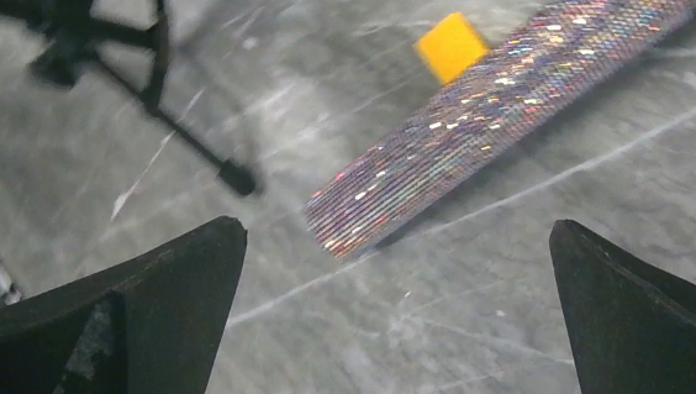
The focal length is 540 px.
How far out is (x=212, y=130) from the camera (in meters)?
0.330

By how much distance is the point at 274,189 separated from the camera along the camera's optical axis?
0.312 meters

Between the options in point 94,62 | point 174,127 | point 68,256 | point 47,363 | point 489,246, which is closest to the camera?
point 47,363

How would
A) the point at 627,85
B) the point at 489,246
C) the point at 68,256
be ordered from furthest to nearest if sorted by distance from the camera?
the point at 68,256, the point at 489,246, the point at 627,85

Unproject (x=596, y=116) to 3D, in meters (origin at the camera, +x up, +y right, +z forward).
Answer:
(0.036, 0.112, 0.229)

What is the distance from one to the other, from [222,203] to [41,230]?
0.529 feet

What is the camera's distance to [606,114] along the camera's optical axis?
0.742ft

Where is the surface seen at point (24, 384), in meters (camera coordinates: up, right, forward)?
(-0.023, -0.040, 0.074)

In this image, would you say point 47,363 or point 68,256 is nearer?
point 47,363

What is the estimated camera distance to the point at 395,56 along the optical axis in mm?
272

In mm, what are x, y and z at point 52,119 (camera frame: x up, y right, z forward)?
(55, -203, 394)

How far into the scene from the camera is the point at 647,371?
83 millimetres

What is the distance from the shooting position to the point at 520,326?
25.2 cm

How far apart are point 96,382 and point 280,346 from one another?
0.233m

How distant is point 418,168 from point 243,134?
0.423 feet

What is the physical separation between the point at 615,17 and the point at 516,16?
0.061m

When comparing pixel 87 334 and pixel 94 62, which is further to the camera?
pixel 94 62

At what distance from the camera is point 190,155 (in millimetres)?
338

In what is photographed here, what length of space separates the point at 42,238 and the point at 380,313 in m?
0.261

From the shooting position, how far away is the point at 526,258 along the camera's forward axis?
9.77 inches

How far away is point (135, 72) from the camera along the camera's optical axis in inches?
13.99

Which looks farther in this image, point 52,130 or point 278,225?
point 52,130

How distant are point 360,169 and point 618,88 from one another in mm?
122
